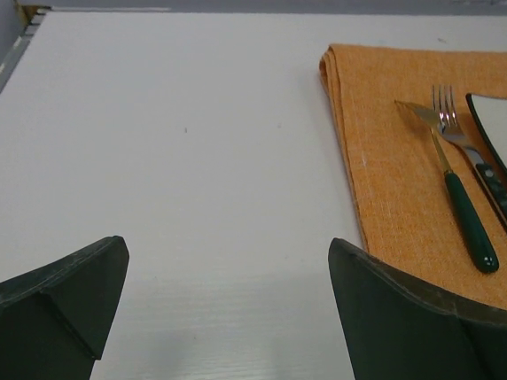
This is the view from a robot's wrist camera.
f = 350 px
required lateral move for the fork located at x=456, y=131: Right.
L/R offset from the gripper to the green-handled utensil located at x=468, y=221: Right: 176 mm.
forward distance from the gripper tips along the gripper's axis to the green-handled utensil located at x=468, y=221: 72 mm.
